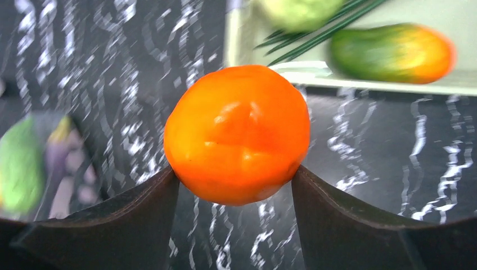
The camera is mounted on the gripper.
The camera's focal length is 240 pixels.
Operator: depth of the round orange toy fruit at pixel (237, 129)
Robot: 111 mm
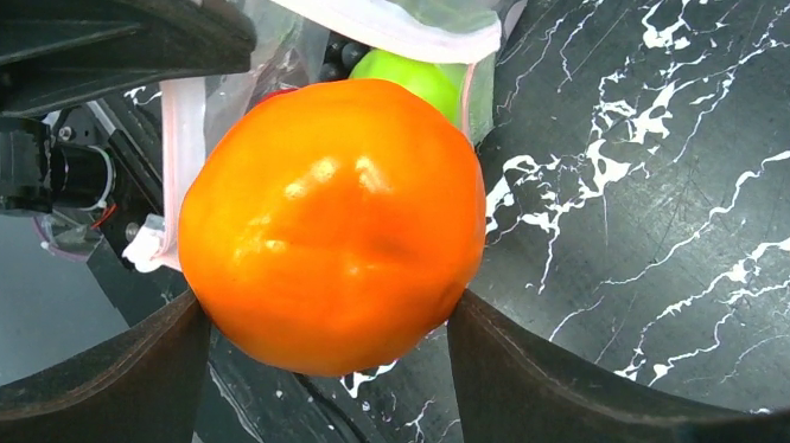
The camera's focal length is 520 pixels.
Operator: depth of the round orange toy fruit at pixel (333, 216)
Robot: 112 mm
